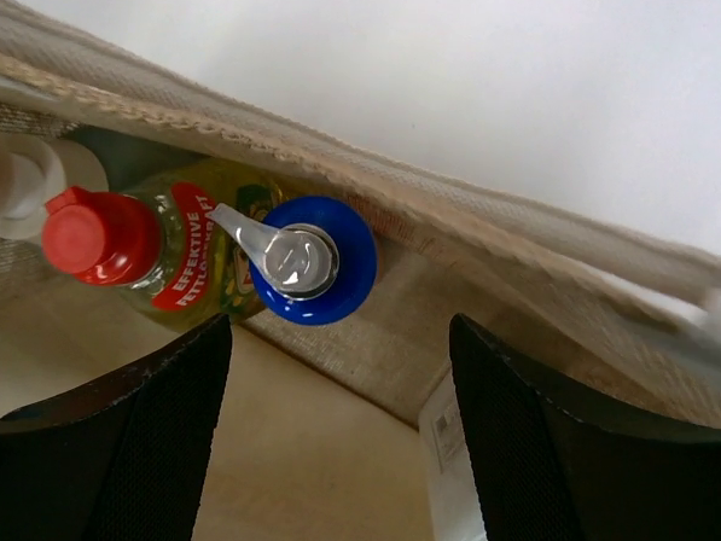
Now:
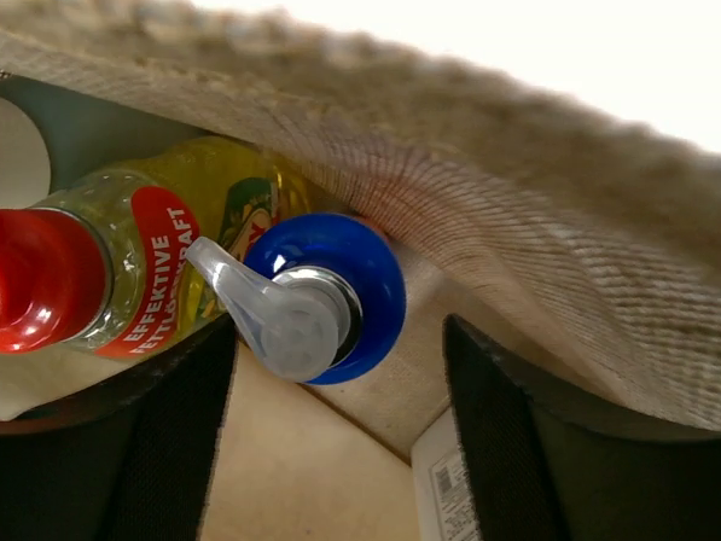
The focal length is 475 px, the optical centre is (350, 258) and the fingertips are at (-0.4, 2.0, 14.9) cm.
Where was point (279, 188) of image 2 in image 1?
[279, 197]
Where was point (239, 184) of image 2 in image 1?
[246, 187]
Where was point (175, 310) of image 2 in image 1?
[207, 270]
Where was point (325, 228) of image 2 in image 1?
[313, 205]
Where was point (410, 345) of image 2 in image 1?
[404, 325]
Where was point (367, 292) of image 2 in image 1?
[345, 247]
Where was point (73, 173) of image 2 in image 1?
[124, 188]
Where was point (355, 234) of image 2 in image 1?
[334, 208]
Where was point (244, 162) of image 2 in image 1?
[248, 171]
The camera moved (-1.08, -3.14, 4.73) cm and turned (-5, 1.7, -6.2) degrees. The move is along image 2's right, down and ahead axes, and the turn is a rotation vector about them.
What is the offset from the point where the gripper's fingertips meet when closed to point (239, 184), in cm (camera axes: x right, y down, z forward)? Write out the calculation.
Same point in image 1: (246, 187)
Lens distortion: small
Corrected for the turn = (246, 187) rotated by (5, -1.7, 6.2) degrees = (240, 131)
Parallax in y = 131 - 184 = -53 px
Pixels from centre = 131 - 258 = -127 px
Depth = (focal length * move down - pixels from centre * move ahead) / parallax = (475 * (-3.14) - (-127) * 4.73) / (-53) = (-1491.5 - (-600.71)) / (-53) = -890.79 / (-53) = 16.8 cm
Right of the camera = (x - centre x) * depth / focal length = (239 - 350) * 16.8 / 475 = -3.9 cm
Down from the camera = (y - centre y) * depth / focal length = (184 - 258) * 16.8 / 475 = -2.6 cm
From the fingertips = (right, down, depth) - fingertips = (-3.9, -2.6, 16.8) - (-0.4, 2.0, 14.9) = (-3.5, -4.6, 1.9) cm
Between the fingers? no
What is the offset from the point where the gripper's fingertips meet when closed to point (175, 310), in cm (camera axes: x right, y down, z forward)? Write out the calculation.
Same point in image 1: (207, 270)
Lens distortion: small
Corrected for the turn = (207, 270) rotated by (5, -1.7, 6.2) degrees = (193, 212)
Parallax in y = 212 - 310 = -98 px
Pixels from centre = 212 - 258 = -46 px
Depth = (focal length * move down - pixels from centre * move ahead) / parallax = (475 * (-3.14) - (-46) * 4.73) / (-98) = (-1491.5 - (-217.58)) / (-98) = -1273.92 / (-98) = 13.0 cm
Right of the camera = (x - centre x) * depth / focal length = (175 - 350) * 13.0 / 475 = -4.8 cm
Down from the camera = (y - centre y) * depth / focal length = (310 - 258) * 13.0 / 475 = 1.4 cm
From the fingertips = (right, down, depth) - fingertips = (-4.8, 1.4, 13.0) - (-0.4, 2.0, 14.9) = (-4.4, -0.6, -1.9) cm
Between the fingers? maybe
